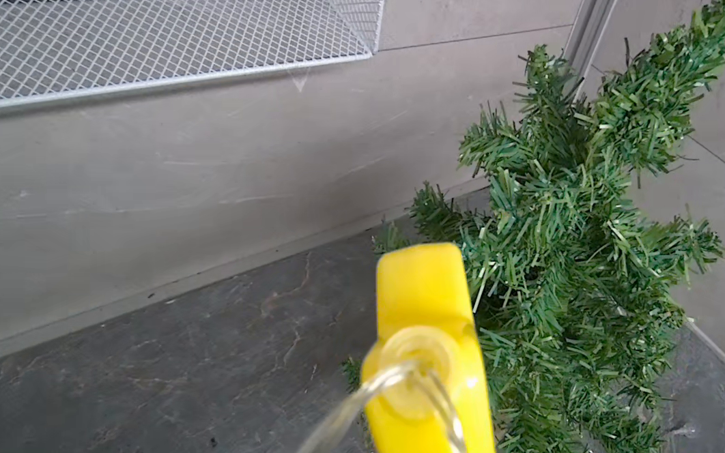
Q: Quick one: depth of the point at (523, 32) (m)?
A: ~0.629 metres.
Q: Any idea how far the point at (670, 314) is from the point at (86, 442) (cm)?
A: ~50.0 centimetres.
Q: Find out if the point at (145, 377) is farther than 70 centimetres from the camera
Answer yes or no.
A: No.
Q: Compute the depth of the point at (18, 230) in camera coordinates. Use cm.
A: ~49.2 centimetres.
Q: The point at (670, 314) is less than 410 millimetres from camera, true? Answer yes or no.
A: Yes.
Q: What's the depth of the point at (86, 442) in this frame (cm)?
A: ~46.3 centimetres.
